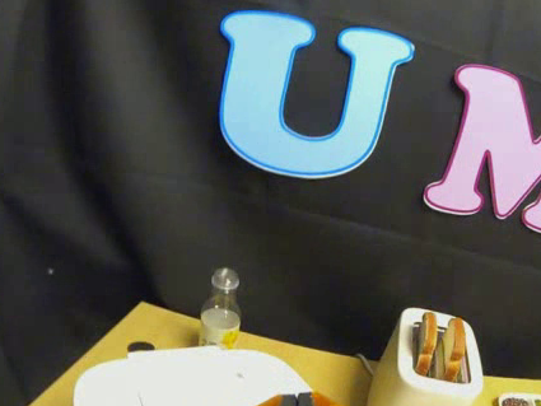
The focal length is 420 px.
Question: Report the depth value at the white toaster located at (427, 379).
Answer: Depth: 0.430 meters.

Question: Report the depth value at the small bottle located at (220, 309).
Answer: Depth: 0.590 meters.

Question: Report the depth value at pixel (191, 134).
Answer: Depth: 0.702 meters.

Question: Report the depth value at pixel (444, 28).
Answer: Depth: 0.593 meters.

Question: Report the depth value at pixel (330, 126).
Answer: Depth: 0.669 meters.

Question: Report the depth value at pixel (518, 327).
Answer: Depth: 0.701 meters.

